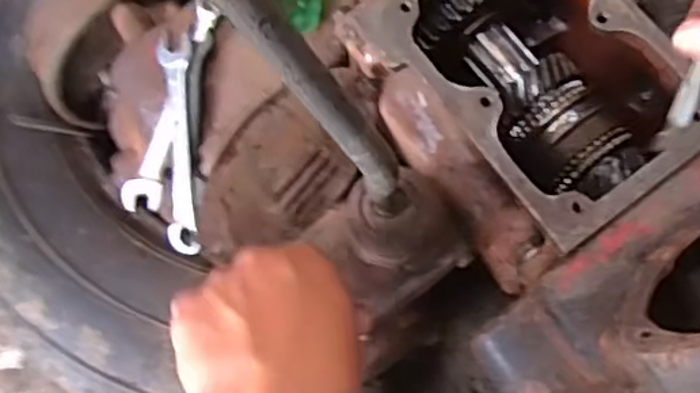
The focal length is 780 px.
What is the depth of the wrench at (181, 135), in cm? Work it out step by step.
Opposite edges: (180, 46), (190, 255)
True span across the line of sight: about 15.1 cm
Span in the image = sqrt((190 - 180)^2 + (255 - 46)^2) = 209 px
Depth = focal length * true span / span in the image = 780 * 15.1 / 209 = 56.4 cm
